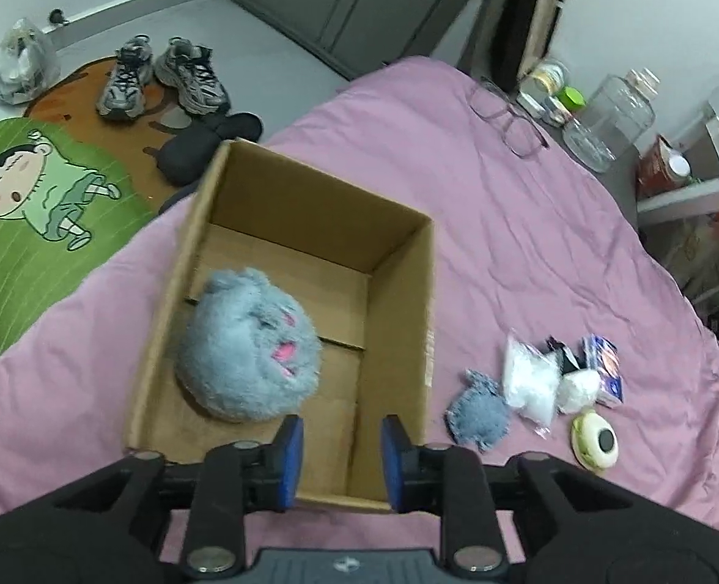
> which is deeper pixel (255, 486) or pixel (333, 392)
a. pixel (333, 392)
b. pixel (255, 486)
a
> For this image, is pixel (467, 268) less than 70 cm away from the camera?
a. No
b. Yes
b
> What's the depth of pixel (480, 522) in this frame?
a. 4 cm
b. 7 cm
b
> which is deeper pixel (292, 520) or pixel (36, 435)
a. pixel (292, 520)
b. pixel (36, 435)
a
